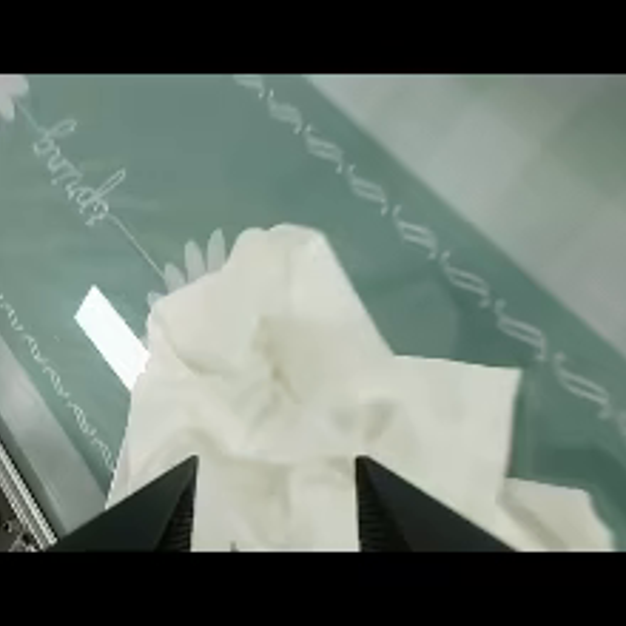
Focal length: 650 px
what is distance of the spot at pixel x=527, y=163 to the camera
Answer in centimeters.
Around 29 cm.
Depth estimate for the spot at pixel x=405, y=157, please. Answer in centimeters.
Around 32 cm.
What's the range from the camera to the spot at pixel x=414, y=294, in centimeters?
Around 32 cm.
Now find how far the spot at pixel x=414, y=294 is from the spot at pixel x=411, y=234. Answer in centimeters.
Around 3 cm.
Please report the distance between the lens and the spot at pixel x=399, y=342. Answer in centimeters.
Around 32 cm.
From this vantage point, how far off is the spot at pixel x=411, y=234, in centimeters?
Around 32 cm.
